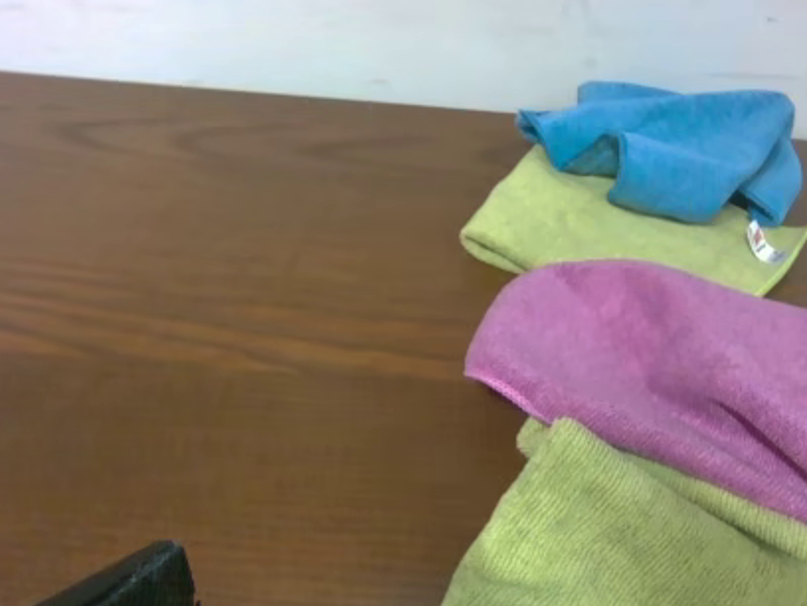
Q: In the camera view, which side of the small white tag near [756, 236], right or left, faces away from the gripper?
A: right
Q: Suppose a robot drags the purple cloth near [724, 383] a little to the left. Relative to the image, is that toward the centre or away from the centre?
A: toward the centre
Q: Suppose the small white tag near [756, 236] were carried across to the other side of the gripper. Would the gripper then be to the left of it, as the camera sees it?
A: no
